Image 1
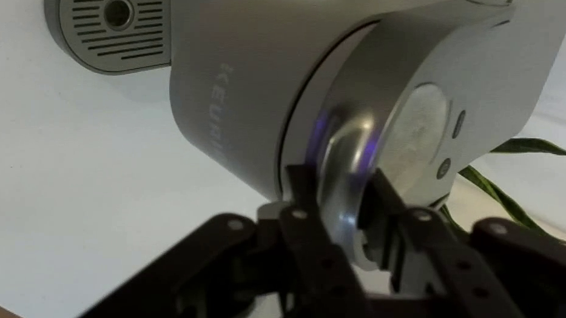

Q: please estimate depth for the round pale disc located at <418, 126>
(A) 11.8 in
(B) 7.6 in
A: B
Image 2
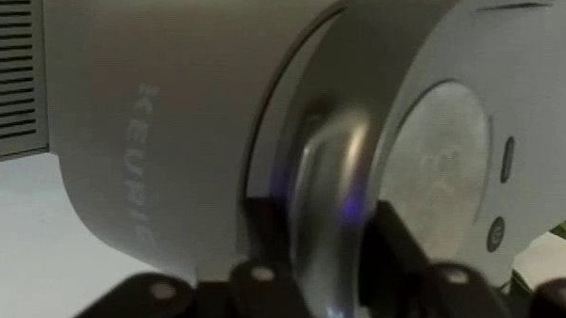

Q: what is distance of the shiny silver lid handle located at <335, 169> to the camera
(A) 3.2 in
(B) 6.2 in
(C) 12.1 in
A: B
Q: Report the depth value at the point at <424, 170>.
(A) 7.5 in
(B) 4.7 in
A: A
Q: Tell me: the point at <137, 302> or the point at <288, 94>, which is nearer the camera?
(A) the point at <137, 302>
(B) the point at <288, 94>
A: A
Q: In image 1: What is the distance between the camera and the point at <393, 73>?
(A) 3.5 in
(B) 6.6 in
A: B
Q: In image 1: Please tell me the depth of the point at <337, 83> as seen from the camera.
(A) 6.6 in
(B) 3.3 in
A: A
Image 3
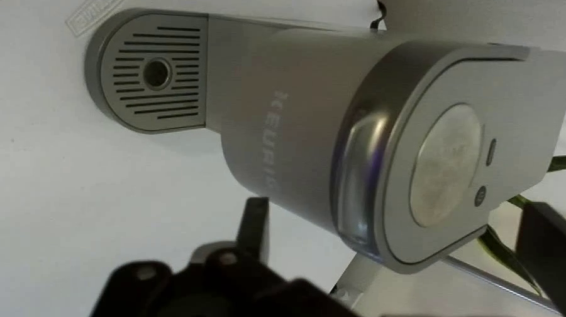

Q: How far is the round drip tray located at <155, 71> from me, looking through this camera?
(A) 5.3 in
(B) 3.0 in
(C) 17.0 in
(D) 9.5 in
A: C
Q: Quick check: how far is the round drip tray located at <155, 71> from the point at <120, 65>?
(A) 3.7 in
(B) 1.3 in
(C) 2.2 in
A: B
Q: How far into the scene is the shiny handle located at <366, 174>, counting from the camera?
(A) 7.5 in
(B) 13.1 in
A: A
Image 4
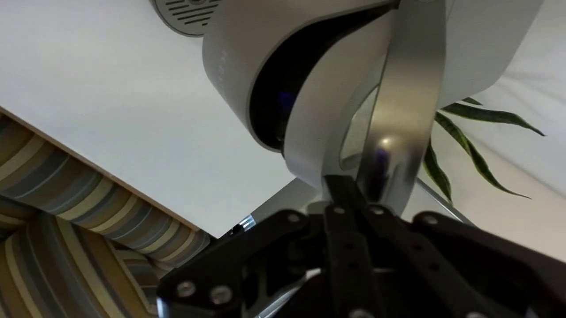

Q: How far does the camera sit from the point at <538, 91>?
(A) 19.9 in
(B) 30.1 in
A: B
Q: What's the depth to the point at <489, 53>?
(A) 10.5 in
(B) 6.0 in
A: A
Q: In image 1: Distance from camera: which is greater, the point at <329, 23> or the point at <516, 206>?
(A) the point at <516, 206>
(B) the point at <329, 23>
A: A
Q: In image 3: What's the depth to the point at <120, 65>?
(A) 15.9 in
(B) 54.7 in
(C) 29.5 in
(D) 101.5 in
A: A
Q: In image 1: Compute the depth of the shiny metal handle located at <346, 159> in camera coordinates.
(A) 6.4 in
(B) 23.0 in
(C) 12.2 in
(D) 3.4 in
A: A
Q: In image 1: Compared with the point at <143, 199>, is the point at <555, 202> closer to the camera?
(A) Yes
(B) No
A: B
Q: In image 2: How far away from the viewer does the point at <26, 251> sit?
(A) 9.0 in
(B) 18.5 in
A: B
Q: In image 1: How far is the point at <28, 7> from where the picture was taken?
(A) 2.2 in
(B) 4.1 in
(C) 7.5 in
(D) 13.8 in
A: D
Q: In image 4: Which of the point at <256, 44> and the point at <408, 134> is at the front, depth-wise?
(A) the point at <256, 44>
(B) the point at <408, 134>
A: B
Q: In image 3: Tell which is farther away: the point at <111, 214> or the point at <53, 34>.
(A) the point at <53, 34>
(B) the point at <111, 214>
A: B
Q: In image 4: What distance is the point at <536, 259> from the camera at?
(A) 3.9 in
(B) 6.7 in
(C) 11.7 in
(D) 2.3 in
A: A
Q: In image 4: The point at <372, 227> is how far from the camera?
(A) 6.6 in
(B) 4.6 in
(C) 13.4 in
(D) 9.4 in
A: B
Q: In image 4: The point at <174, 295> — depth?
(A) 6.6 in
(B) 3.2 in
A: B
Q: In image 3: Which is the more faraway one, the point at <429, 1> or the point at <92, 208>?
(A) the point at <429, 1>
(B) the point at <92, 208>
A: A
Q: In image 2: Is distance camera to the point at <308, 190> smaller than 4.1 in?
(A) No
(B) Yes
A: A
